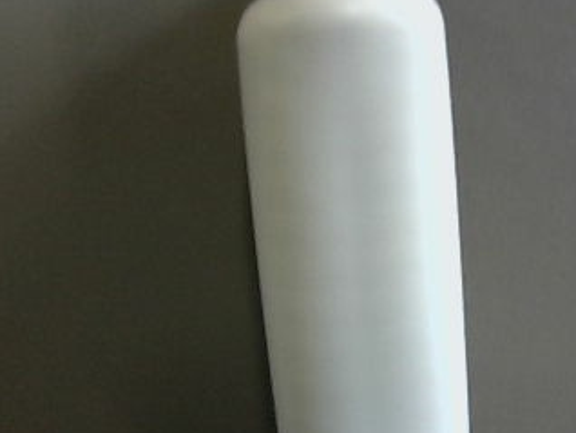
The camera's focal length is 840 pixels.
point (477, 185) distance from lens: 22 centimeters
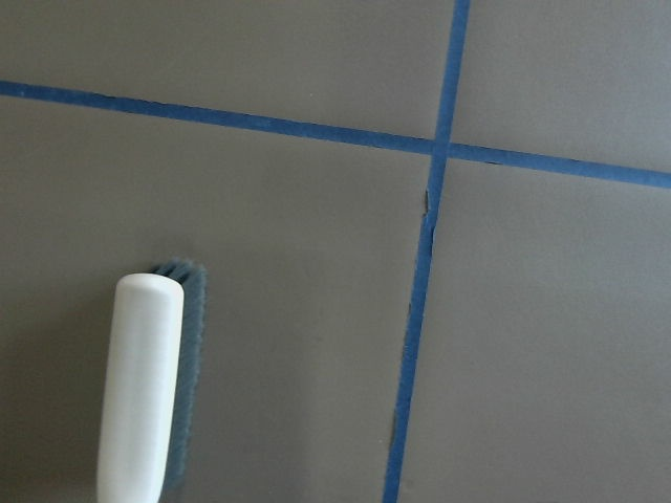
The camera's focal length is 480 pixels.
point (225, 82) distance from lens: 33 centimeters
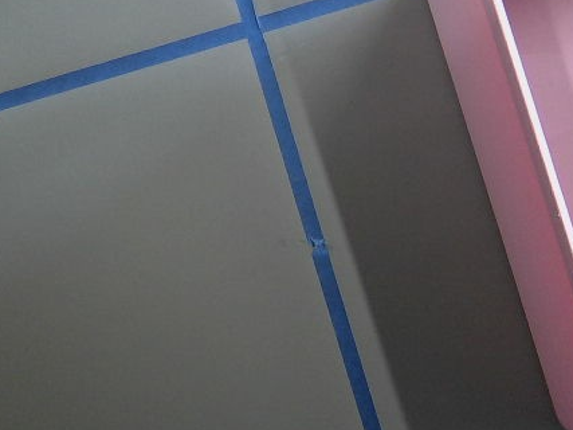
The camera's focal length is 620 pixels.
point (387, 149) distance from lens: 38 centimeters
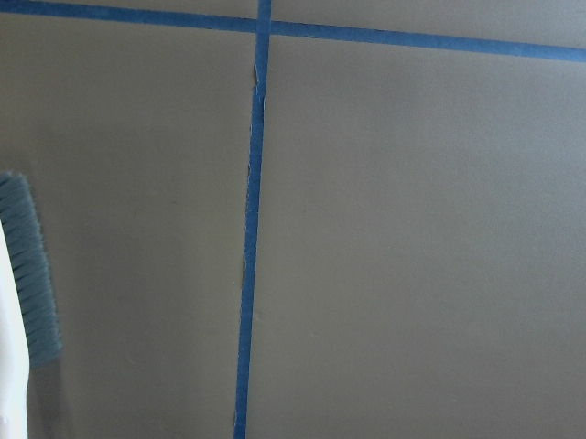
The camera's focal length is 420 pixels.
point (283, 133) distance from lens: 33 centimeters
